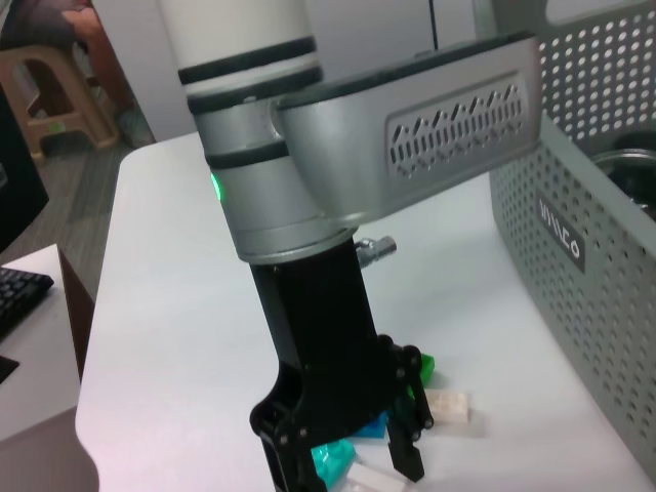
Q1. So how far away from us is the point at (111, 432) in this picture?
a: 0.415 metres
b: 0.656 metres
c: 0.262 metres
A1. a

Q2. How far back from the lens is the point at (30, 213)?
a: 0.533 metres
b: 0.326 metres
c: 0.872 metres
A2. c

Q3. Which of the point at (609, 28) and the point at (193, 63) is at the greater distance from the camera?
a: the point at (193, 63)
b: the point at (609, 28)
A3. b

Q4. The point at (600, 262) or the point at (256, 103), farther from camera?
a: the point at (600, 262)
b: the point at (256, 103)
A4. a

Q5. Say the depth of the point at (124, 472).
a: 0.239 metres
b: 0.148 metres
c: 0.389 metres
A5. c

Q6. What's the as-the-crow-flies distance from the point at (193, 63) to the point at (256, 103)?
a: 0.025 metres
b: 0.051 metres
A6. a

